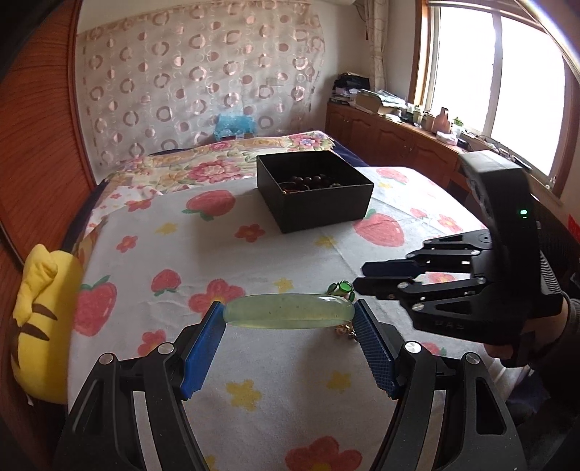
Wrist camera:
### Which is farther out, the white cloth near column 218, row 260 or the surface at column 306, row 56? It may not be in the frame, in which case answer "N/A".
surface at column 306, row 56

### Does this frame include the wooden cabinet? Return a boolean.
true

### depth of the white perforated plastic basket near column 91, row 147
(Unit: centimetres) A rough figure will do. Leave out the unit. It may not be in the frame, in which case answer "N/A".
N/A

